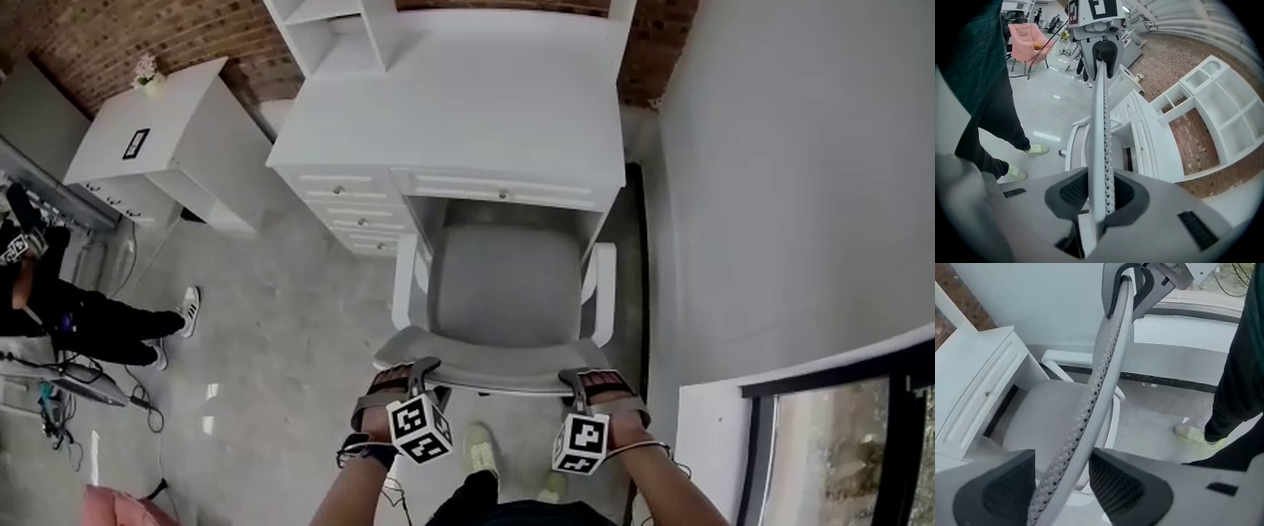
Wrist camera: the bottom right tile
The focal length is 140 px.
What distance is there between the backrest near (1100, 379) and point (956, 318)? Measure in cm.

98.2cm

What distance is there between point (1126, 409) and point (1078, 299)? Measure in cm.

75.8cm

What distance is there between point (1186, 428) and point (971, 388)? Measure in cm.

118.1cm

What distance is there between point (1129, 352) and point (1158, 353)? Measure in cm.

17.8cm

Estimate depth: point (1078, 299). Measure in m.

0.618m

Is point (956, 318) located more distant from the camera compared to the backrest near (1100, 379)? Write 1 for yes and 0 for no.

1

